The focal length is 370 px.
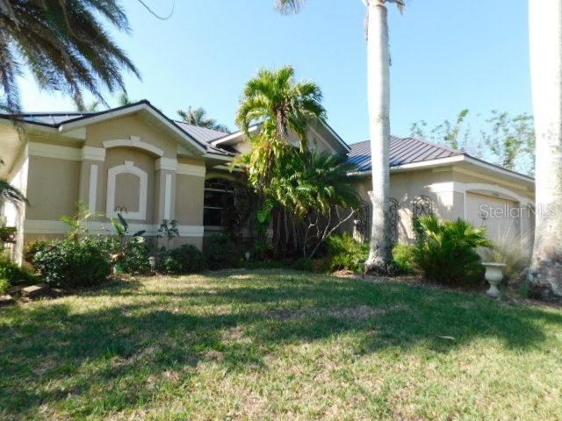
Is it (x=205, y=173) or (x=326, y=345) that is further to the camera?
(x=205, y=173)

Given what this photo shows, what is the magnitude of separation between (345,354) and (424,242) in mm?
6543

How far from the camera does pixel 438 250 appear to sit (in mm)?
9125

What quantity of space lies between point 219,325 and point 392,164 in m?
9.33

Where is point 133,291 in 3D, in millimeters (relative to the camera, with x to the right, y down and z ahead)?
(-2933, 1610, 7398)

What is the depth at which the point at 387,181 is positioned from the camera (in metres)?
10.1

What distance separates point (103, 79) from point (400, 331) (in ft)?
26.7

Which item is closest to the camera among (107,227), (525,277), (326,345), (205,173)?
(326,345)

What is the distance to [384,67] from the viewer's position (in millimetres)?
10094

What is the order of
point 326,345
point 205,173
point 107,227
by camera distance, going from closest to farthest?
1. point 326,345
2. point 107,227
3. point 205,173

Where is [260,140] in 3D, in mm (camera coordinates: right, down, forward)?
(-645, -2182, 11664)

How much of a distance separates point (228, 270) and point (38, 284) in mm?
4833

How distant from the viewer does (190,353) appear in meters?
4.12

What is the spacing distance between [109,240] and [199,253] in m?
2.38

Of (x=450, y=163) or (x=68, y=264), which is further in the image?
(x=450, y=163)

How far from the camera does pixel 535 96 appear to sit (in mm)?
8391

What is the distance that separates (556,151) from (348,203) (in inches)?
213

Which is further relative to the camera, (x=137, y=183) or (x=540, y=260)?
(x=137, y=183)

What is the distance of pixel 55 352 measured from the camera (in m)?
4.20

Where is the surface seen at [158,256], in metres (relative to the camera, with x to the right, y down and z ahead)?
(-3.38, 1.27, 10.30)

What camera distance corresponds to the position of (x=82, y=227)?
983 centimetres

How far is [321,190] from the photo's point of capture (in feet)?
36.7

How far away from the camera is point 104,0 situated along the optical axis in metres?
7.43
